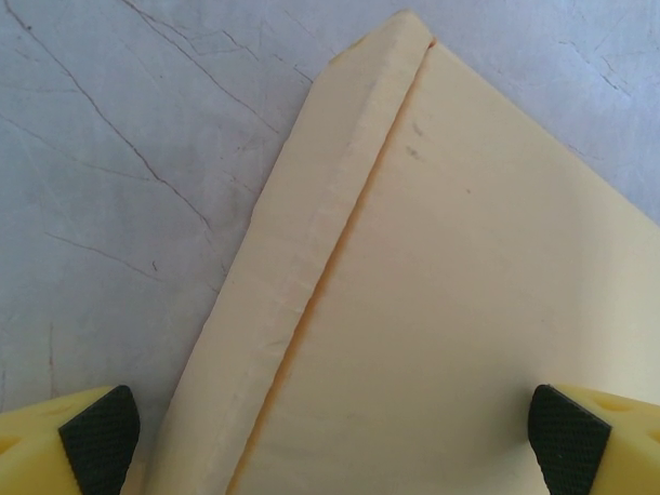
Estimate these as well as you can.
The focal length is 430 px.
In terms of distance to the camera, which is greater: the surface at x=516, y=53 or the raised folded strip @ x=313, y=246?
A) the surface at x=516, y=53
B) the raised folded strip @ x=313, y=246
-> A)
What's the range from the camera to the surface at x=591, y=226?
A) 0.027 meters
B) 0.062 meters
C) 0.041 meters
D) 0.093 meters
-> D)
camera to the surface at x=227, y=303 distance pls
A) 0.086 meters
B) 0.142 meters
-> A)
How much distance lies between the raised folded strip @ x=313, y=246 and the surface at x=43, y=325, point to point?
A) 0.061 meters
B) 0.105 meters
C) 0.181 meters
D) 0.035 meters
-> A)
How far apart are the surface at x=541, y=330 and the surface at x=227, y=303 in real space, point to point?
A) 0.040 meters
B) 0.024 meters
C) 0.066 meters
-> C)
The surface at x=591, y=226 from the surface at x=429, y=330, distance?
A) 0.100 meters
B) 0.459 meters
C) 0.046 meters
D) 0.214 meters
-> C)
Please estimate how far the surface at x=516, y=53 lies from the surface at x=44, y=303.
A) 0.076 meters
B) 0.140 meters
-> B)
